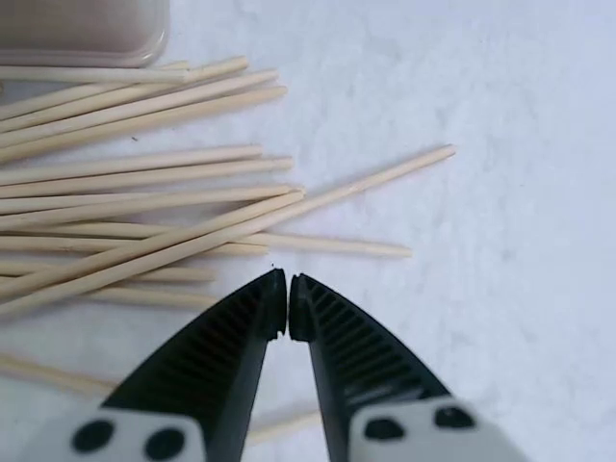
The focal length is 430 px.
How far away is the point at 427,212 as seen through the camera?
195 mm

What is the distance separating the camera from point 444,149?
0.653 feet

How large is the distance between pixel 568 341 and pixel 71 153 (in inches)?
8.91

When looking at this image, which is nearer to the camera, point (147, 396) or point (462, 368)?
point (147, 396)

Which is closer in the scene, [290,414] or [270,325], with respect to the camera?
[270,325]

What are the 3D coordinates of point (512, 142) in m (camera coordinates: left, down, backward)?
(-0.093, -0.042, -0.207)

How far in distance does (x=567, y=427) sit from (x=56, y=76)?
258 millimetres

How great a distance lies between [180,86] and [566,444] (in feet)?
0.737

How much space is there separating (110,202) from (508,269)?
0.172m

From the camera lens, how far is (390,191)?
19.4 centimetres

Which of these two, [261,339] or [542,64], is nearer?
[261,339]

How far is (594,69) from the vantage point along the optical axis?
8.71 inches

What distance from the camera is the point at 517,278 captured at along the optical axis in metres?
0.195

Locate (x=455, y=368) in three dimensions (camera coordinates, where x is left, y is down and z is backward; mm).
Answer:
(-59, 58, -183)

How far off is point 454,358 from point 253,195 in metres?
0.109

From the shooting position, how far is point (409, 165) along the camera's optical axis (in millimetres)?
195

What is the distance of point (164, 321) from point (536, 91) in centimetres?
20.2

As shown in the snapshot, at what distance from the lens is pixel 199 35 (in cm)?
19.5

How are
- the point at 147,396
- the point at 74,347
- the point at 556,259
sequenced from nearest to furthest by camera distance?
the point at 147,396, the point at 74,347, the point at 556,259

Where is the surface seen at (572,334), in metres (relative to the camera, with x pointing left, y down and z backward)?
(-0.114, 0.046, -0.193)

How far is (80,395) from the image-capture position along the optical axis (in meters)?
0.162

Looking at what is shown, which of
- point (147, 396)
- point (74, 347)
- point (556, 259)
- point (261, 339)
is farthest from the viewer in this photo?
point (556, 259)

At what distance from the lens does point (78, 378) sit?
0.161 m
